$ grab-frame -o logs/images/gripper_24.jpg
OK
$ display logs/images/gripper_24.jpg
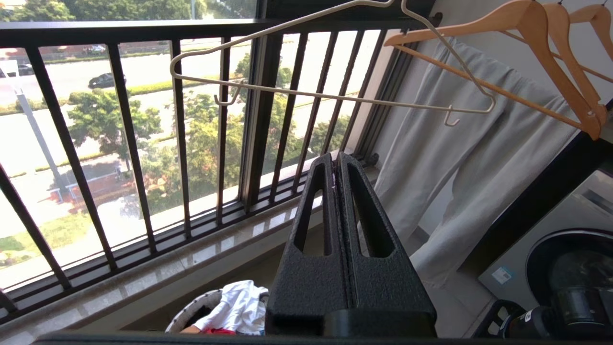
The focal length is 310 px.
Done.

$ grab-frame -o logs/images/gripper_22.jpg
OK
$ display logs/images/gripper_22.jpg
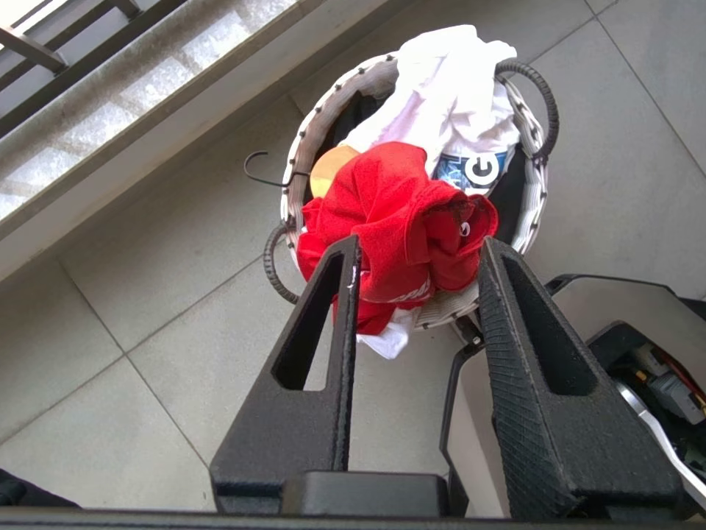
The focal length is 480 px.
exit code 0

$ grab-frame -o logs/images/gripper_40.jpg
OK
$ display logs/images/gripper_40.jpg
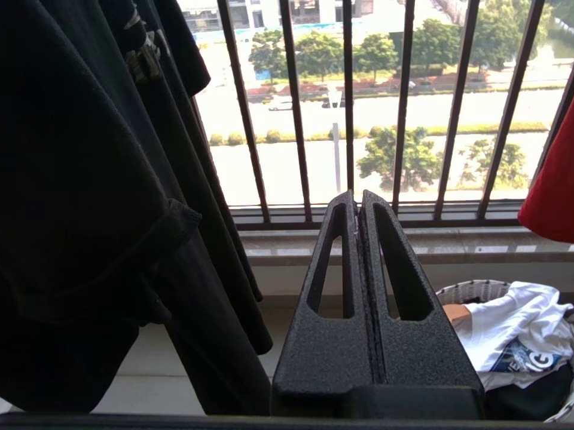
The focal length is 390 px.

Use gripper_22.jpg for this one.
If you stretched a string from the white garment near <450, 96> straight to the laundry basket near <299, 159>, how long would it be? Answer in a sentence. The actual distance between the white garment near <450, 96> and the laundry basket near <299, 159> is close to 22 centimeters.
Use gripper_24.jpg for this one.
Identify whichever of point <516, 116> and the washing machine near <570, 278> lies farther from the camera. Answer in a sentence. Between point <516, 116> and the washing machine near <570, 278>, the one lying at greater depth is the washing machine near <570, 278>.
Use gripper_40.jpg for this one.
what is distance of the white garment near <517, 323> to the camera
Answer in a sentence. The estimated depth of the white garment near <517, 323> from the camera is 85 centimeters.
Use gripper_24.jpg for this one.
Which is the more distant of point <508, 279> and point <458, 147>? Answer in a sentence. Between point <508, 279> and point <458, 147>, the more distant from the lens is point <508, 279>.
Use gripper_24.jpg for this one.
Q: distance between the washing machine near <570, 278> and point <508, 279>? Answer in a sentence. The direct distance between the washing machine near <570, 278> and point <508, 279> works out to 24 centimeters.
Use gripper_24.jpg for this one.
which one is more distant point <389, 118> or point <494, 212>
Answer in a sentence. Comparing how far point <389, 118> and point <494, 212> are from the camera, the farther is point <389, 118>.
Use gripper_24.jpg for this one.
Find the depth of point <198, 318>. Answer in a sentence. Point <198, 318> has a depth from the camera of 103 centimeters.
